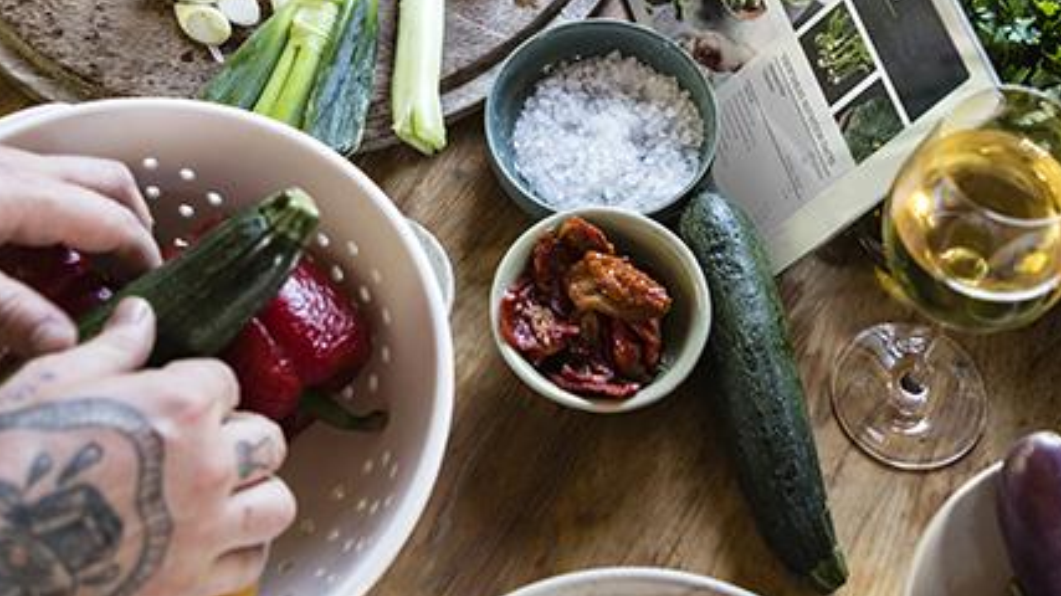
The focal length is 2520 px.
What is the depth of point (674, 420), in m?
1.17
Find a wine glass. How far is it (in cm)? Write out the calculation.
Pixel: (967, 269)
Edge pixels: (878, 458), (1047, 95)
Apparent size = sqrt((1047 - 878)**2 + (458 - 95)**2) = 400 px
Physical size ~ 17.3 cm
Depth = focal length * physical size / apparent size = 2520 * 17.3 / 400 = 109.0 cm
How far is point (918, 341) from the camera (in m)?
1.20
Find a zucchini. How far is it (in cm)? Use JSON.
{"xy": [185, 296], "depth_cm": 102.0}
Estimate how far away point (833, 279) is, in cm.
123.0
